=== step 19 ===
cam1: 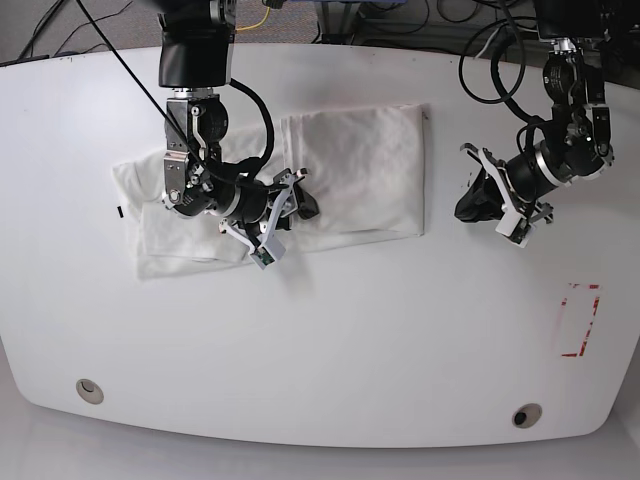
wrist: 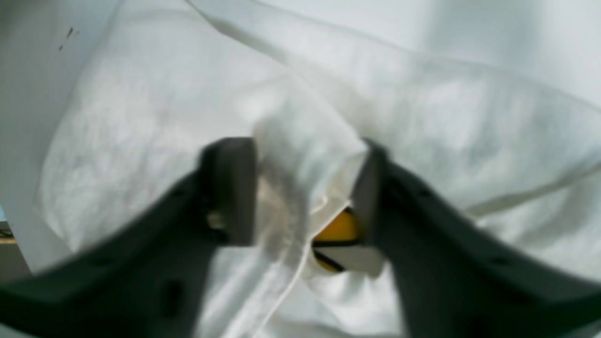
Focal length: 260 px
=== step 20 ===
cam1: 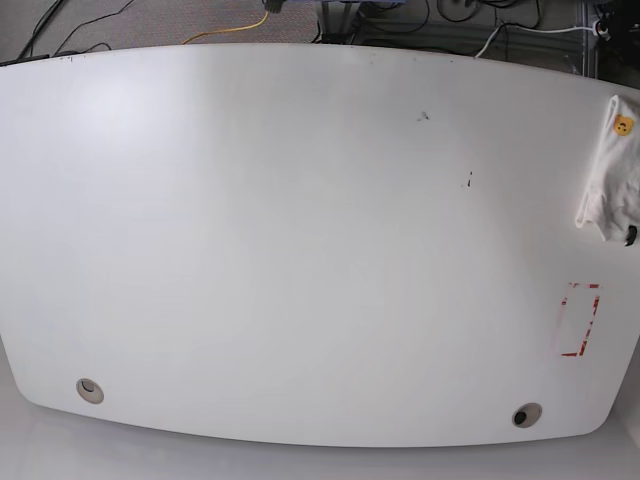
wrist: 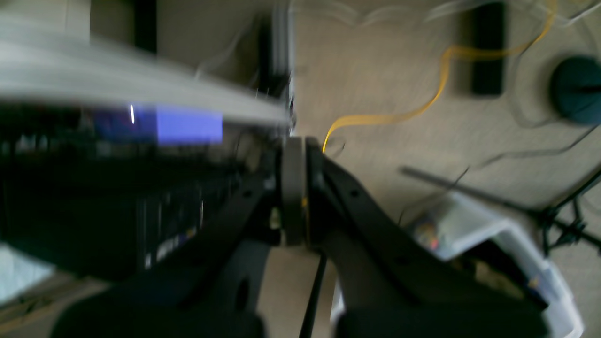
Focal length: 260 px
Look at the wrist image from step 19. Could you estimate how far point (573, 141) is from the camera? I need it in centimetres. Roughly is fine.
11
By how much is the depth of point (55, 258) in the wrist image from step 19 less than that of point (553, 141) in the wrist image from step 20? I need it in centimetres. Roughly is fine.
45
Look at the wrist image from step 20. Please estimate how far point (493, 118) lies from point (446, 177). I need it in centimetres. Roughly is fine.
20
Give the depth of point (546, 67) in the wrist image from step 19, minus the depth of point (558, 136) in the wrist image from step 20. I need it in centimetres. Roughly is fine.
-56
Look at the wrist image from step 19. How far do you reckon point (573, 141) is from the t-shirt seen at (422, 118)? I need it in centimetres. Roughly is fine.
6
